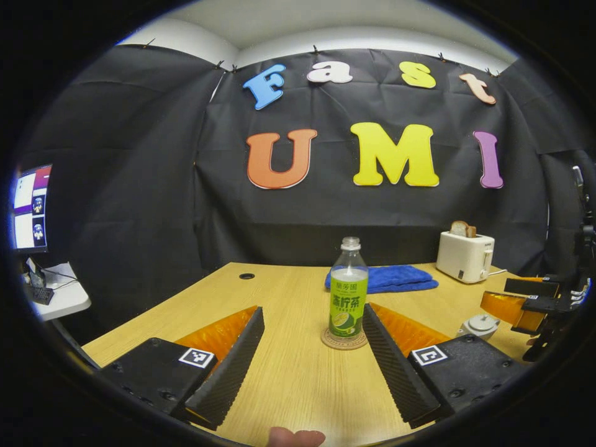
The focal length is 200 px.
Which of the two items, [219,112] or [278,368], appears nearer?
[278,368]

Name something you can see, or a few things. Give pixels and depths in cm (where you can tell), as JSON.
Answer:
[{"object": "light wooden worktop", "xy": [292, 379]}, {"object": "round coaster", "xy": [344, 339], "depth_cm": 26.1}, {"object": "water bottle", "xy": [347, 292]}, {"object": "small side table", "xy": [59, 295]}]

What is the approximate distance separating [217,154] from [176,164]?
19.4 cm

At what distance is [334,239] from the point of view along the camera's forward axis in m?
0.68

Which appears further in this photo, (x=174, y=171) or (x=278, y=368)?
(x=174, y=171)

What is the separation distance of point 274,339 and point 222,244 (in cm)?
59.9

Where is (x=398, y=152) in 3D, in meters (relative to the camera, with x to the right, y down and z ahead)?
(0.368, -0.304, 0.626)

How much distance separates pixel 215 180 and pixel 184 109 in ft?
1.51

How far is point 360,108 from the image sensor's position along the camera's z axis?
665 mm

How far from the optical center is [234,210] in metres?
0.77

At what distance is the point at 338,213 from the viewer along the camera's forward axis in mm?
681

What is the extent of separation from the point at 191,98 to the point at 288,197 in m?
0.79

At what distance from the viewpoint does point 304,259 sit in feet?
2.36

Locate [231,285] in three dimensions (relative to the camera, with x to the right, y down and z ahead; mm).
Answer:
(-191, 198, 518)

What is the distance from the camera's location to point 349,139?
2.233 feet

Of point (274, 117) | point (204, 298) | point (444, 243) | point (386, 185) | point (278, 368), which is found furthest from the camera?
point (274, 117)

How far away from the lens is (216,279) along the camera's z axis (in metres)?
0.55

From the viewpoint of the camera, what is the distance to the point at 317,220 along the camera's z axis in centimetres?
69.6
